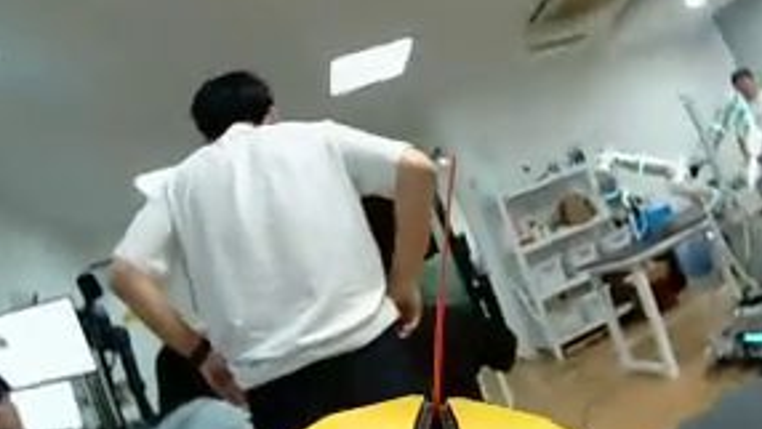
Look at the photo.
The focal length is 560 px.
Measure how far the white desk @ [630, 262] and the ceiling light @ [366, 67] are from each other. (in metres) From the white desk @ [630, 262] to the ceiling light @ [366, 67] it is 2.263 m.
